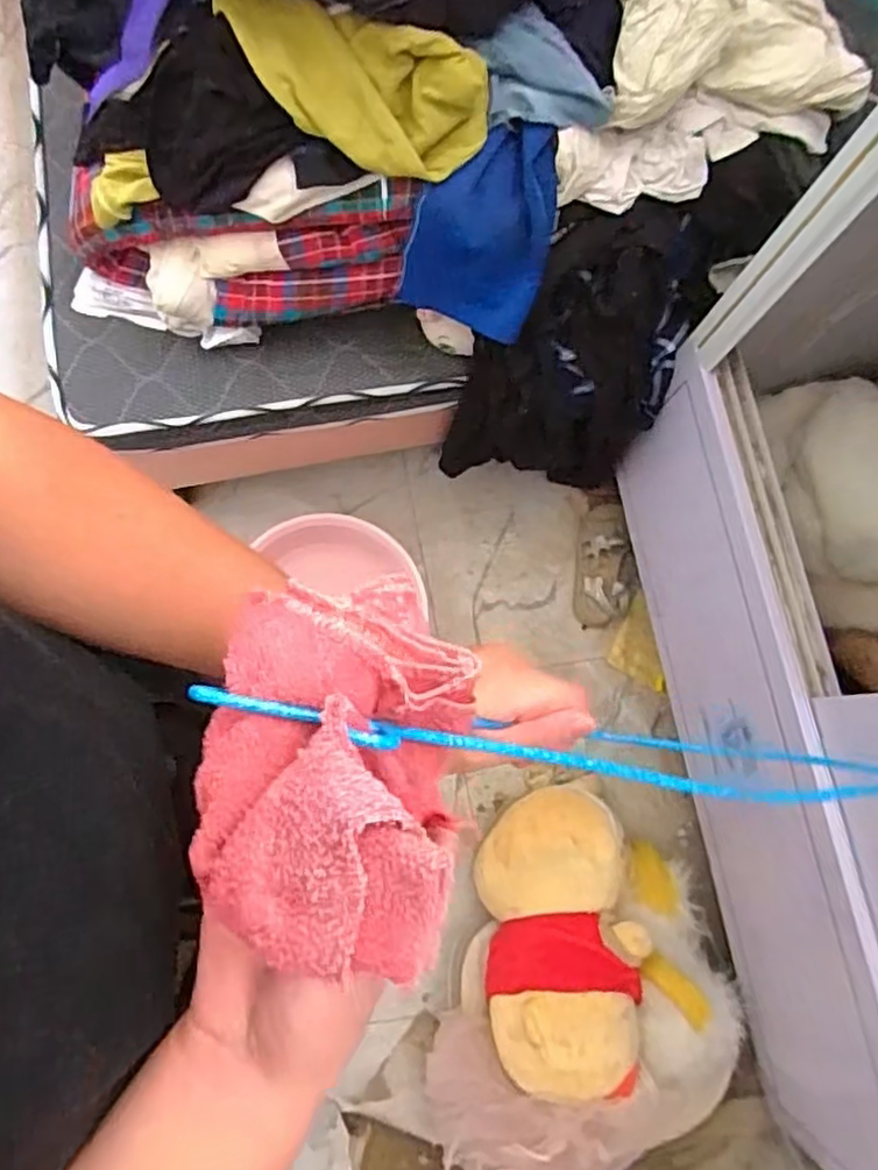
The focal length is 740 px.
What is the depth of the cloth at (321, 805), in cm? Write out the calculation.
Edges: (377, 584), (328, 979)
Physical size ≈ 12.5 cm
Size in the image = sqrt((377 - 328)^2 + (979 - 584)^2) = 398 px
Depth = focal length * physical size / size in the image = 740 * 12.5 / 398 = 23.2 cm
